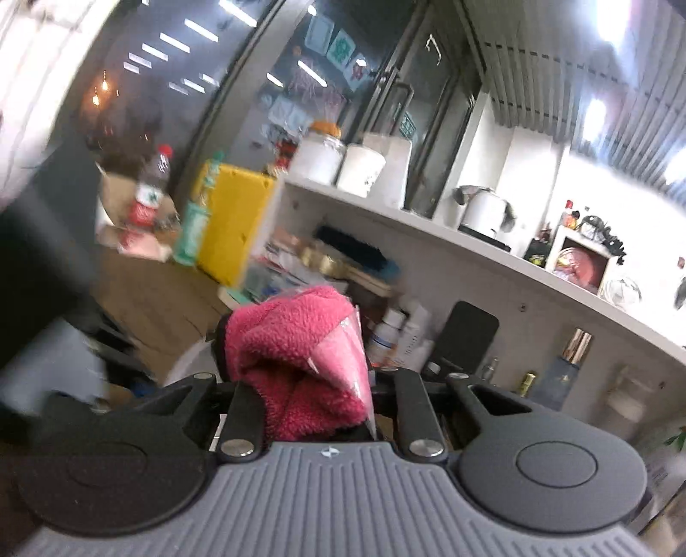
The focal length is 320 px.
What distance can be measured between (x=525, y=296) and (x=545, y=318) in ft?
0.16

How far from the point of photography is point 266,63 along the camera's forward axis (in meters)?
1.00

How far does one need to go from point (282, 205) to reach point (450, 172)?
2.49 metres

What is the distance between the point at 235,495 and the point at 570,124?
327.9 centimetres

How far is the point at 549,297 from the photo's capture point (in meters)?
0.40

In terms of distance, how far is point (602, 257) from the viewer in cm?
208.7

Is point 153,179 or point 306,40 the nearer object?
point 153,179

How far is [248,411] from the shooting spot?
69 millimetres

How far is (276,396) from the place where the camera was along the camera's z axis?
0.257 ft

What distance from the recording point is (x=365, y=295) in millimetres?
533

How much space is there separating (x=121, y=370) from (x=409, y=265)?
50.2 cm

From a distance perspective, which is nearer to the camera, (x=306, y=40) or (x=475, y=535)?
(x=475, y=535)

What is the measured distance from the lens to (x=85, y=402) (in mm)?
91

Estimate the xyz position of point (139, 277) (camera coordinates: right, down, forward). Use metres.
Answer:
(-0.291, -0.004, 0.423)

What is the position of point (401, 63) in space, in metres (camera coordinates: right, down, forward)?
(0.394, -1.241, 1.494)

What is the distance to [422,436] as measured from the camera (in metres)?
0.06

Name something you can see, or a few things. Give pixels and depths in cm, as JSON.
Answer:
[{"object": "cloth", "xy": [300, 364], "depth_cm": 7.8}]

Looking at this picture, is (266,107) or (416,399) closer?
(416,399)
